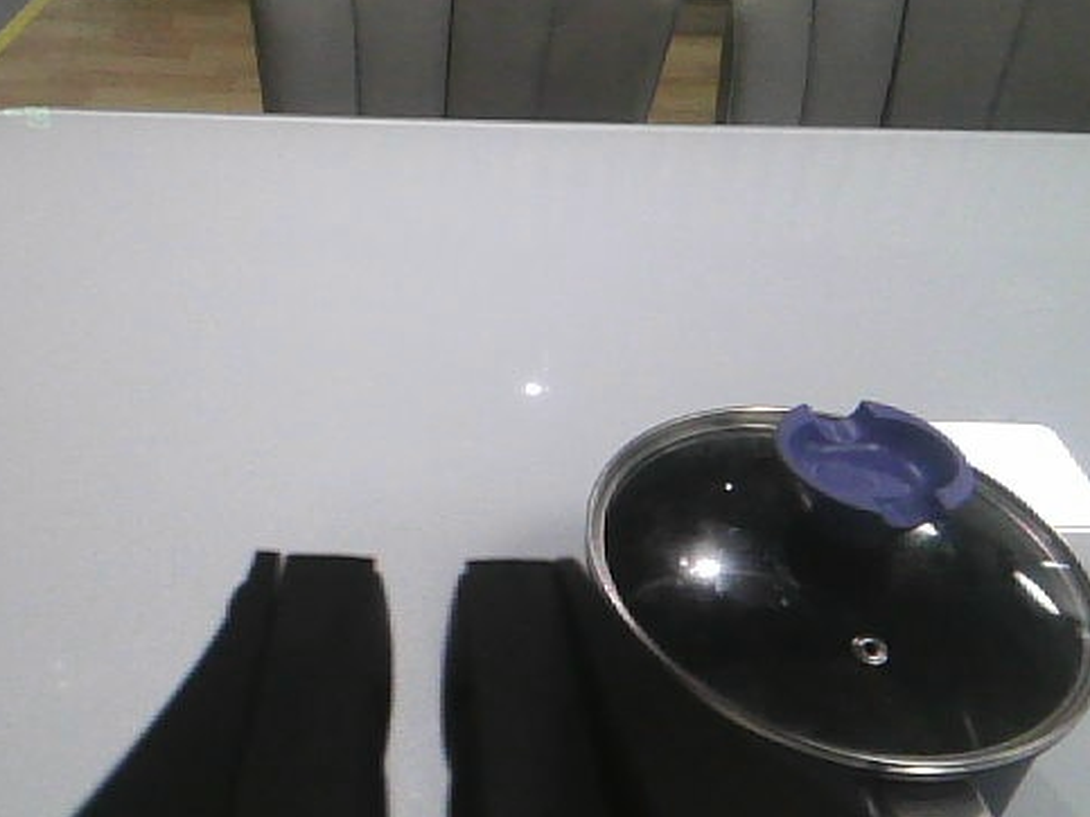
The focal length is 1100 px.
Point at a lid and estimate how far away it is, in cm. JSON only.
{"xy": [840, 585], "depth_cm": 36.4}
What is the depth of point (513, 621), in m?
0.103
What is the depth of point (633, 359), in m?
0.636
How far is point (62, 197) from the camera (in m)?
0.774
